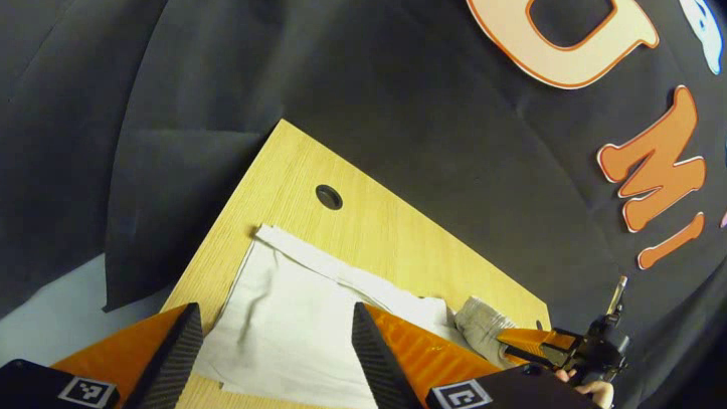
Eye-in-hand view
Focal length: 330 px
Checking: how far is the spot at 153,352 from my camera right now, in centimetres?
8.7 cm
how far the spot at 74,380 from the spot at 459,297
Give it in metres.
0.615 m
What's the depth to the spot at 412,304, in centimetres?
46.8 cm
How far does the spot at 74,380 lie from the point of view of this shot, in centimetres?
5.1 cm
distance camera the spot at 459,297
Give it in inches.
23.0 in
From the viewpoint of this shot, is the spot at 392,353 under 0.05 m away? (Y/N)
N
